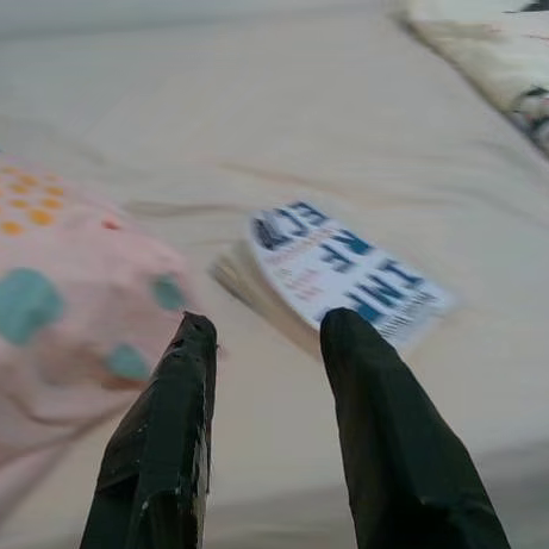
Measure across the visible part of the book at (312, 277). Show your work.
Physical size ≈ 17.9 cm
Edge pixels: (245, 234), (414, 343)
Size in the image = √((414 - 245)² + (343 - 234)²) = 201 px
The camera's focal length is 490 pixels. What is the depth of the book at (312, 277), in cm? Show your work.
Depth = focal length · physical size / size in the image = 490 · 17.9 / 201 = 43.6 cm
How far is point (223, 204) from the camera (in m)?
0.570
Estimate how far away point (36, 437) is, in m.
0.356
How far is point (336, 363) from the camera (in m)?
0.091
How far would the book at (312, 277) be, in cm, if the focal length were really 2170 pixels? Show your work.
Depth = focal length · physical size / size in the image = 2170 · 17.9 / 201 = 193.2 cm
